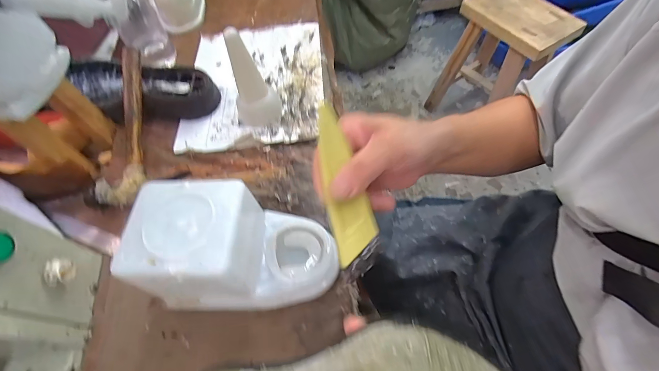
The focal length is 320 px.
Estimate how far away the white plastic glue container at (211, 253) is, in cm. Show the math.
Opposite edges: (113, 253), (338, 253)
Physical size across the line of sight ≈ 24.0 cm
Size in the image = 338 − 113 = 225 px
Distance = focal length × physical size / size in the image = 320 × 24.0 / 225 = 34.1 cm
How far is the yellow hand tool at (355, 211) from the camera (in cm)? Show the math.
Opposite edges: (323, 102), (365, 271)
Physical size across the line of sight ≈ 13.4 cm
Size in the image = √((365 − 323)² + (271 − 102)²) = 174 px
Distance = focal length × physical size / size in the image = 320 × 13.4 / 174 = 24.6 cm
